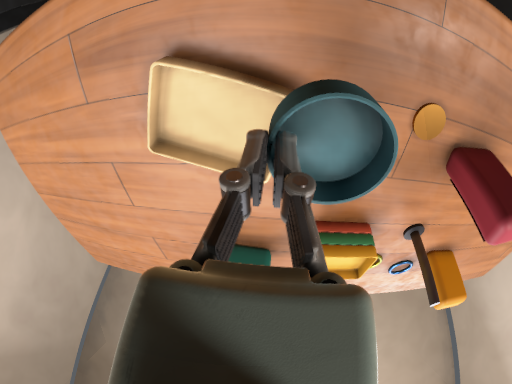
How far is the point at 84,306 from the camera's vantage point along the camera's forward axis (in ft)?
4.999

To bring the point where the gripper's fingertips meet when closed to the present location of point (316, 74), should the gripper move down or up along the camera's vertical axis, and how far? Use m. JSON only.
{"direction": "up", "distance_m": 0.101}

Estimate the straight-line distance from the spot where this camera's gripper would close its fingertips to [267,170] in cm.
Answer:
14.6

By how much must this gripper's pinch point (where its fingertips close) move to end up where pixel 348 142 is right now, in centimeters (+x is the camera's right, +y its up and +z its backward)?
(5.9, 1.6, -1.5)

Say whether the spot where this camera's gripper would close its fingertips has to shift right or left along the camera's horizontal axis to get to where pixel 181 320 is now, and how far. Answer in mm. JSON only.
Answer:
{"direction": "left", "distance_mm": 27}

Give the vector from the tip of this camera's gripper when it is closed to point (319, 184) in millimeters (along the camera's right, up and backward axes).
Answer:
(43, -14, -42)

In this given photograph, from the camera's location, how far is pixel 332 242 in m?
0.332

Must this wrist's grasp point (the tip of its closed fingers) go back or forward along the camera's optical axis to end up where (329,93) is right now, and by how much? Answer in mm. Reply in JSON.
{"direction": "back", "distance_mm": 30}

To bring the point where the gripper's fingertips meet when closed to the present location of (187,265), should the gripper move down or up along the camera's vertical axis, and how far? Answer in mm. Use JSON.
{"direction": "down", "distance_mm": 46}

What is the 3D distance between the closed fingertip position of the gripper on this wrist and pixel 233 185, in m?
0.044

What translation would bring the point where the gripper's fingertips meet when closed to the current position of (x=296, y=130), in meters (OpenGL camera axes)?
(0.019, 0.022, -0.014)

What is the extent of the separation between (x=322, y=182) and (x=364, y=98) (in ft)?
0.284

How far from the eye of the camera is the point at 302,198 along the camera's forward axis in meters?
0.095

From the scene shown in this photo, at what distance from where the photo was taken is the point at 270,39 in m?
0.181

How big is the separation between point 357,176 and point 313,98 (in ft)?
0.280

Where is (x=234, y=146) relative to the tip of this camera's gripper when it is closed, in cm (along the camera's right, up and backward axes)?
(-3.6, 3.6, -13.9)

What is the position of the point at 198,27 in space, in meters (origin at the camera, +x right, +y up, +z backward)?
(-0.058, 0.165, -0.175)

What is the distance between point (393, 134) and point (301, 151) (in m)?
0.068

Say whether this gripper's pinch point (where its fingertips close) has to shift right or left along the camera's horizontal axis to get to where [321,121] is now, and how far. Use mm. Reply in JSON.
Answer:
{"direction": "right", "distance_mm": 36}

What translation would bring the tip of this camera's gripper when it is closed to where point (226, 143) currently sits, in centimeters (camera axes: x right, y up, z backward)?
(-4.6, 4.0, -13.7)
